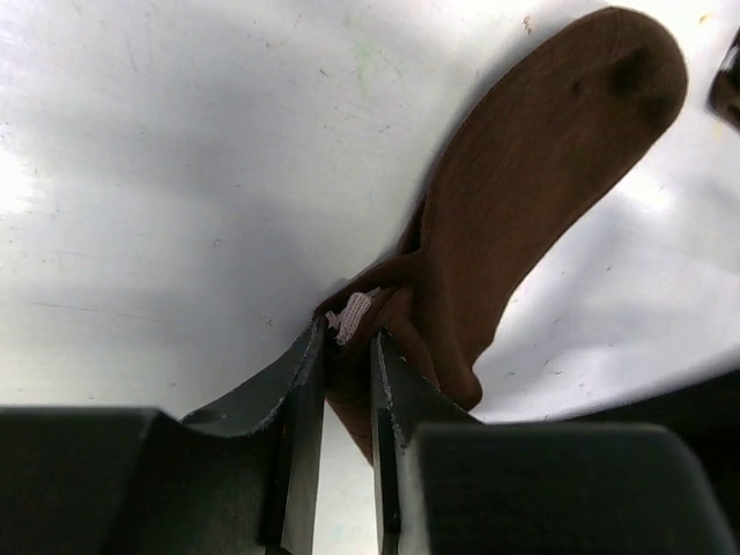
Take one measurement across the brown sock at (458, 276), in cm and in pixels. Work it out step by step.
Actual size ~ 18.9 cm
Endpoints: (344, 423), (657, 24)
Size in the image = sqrt((657 - 344)**2 + (423 - 24)**2) = 507 px
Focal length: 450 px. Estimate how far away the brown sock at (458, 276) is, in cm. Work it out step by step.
Distance from the camera = focal length * actual size / size in the image = 450 * 18.9 / 507 = 16.8 cm
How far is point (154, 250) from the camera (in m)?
0.121
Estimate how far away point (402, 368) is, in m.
0.103
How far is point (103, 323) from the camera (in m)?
0.123
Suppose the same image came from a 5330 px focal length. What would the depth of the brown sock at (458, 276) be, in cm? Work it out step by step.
Distance from the camera = focal length * actual size / size in the image = 5330 * 18.9 / 507 = 198.7 cm
